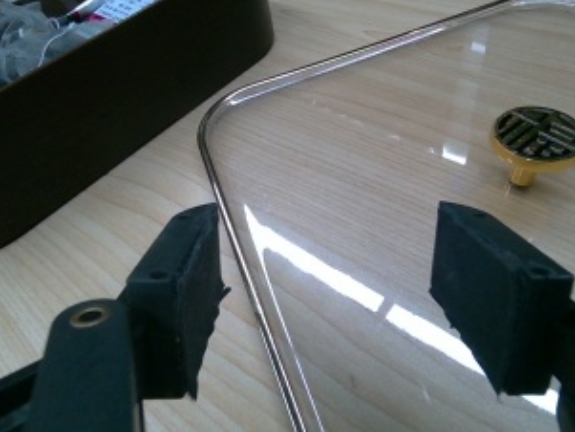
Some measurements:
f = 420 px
Hey, how wide's the round gold knob seen at (537, 138)?
A. 0.07 m
B. 0.03 m
Answer: B.
Camera distance of the round gold knob seen at (537, 138)?
A. 0.23 m
B. 0.16 m
Answer: B.
